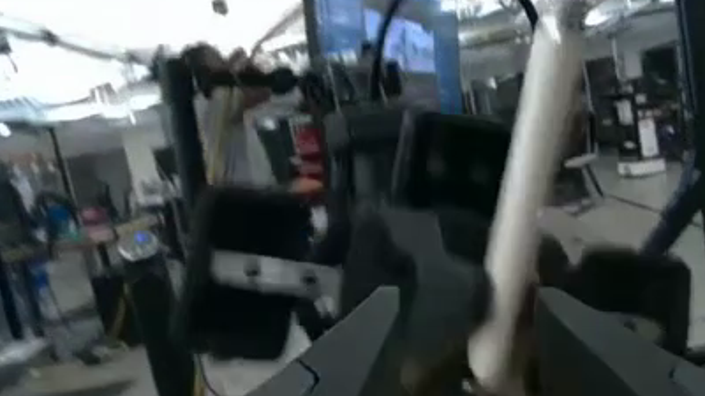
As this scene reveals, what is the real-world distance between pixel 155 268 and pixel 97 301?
281.4cm

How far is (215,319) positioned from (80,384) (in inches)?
156.44

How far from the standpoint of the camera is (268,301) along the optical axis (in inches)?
8.27

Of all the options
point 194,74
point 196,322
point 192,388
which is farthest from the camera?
point 192,388

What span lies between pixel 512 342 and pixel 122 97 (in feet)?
17.044

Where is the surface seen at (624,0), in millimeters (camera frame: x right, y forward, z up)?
(2176, 4361, 1581)

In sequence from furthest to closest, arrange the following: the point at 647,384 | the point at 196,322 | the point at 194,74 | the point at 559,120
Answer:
the point at 194,74, the point at 196,322, the point at 559,120, the point at 647,384

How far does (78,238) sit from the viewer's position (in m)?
4.598

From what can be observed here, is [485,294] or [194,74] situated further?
[194,74]

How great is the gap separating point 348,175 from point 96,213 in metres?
5.058

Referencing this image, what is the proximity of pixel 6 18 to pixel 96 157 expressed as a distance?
132.1 centimetres

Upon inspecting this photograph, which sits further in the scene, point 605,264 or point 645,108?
point 645,108

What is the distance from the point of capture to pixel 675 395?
0.198 ft

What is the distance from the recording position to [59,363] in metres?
4.161

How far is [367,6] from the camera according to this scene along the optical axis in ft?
3.029

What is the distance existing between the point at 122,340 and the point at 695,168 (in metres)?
4.372

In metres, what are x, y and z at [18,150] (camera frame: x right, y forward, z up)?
(-2.626, 4.833, 0.373)

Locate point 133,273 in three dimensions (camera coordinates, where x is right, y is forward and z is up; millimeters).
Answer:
(-702, 1927, -247)

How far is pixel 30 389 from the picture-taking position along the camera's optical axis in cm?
373.2

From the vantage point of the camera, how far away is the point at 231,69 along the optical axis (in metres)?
1.079

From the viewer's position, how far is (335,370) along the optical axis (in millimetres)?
71

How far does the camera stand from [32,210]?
4.733 m
